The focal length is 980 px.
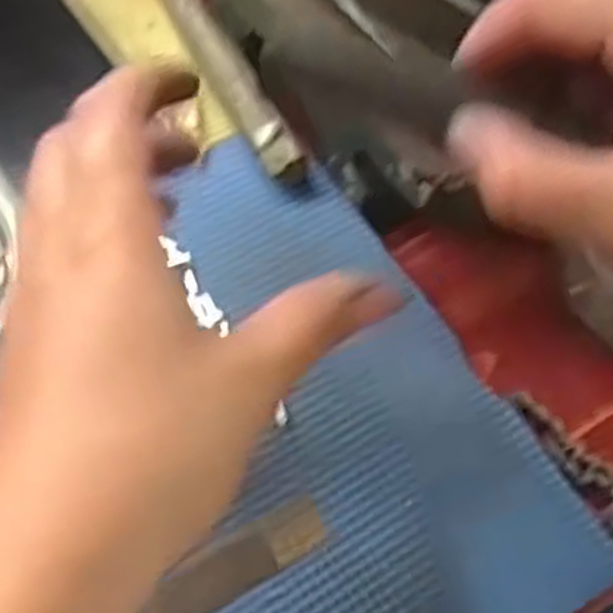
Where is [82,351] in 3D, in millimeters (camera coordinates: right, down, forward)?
(-51, 10, 222)

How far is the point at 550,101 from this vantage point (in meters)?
0.27

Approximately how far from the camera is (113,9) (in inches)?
17.84

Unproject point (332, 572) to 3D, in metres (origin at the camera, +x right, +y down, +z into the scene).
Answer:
(0.009, 0.090, 0.337)

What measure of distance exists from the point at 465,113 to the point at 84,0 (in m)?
0.26

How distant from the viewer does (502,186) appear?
0.25 meters

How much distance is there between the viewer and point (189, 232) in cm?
39.9

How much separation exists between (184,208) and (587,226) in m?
0.20

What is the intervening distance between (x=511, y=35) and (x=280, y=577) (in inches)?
7.57

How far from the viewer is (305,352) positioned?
253 millimetres

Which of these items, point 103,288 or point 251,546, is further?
point 251,546

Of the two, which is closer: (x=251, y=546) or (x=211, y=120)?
(x=251, y=546)

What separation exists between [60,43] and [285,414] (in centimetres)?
20.1

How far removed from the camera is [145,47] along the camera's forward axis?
17.53 inches

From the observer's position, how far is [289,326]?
25.0 cm

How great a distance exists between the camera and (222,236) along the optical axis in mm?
402

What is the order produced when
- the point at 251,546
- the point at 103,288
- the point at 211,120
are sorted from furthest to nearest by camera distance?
1. the point at 211,120
2. the point at 251,546
3. the point at 103,288

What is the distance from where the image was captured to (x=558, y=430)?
1.197 feet

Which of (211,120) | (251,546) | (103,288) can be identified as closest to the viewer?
(103,288)

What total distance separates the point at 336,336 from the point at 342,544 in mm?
108

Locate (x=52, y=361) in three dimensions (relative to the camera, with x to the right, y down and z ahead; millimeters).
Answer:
(-58, 12, 222)

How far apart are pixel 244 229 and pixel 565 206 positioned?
18.8 cm
